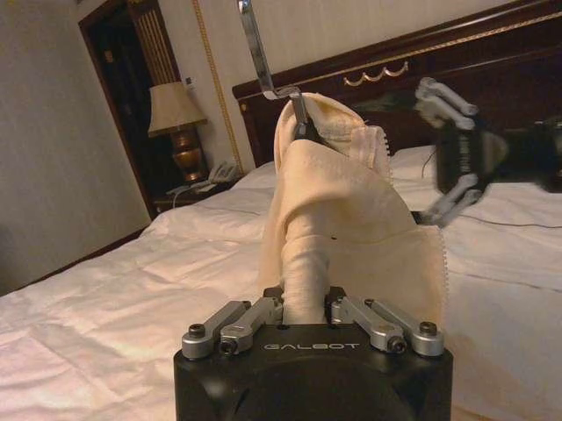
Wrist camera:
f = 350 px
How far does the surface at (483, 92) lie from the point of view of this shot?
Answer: 1551 mm from the camera.
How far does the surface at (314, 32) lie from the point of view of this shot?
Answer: 1943 mm from the camera.
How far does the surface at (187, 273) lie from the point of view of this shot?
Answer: 1125 mm from the camera.
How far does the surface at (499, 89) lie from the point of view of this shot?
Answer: 1511 mm from the camera.
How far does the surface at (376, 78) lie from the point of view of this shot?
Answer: 1790 mm from the camera.
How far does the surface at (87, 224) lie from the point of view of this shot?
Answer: 3341 mm from the camera.
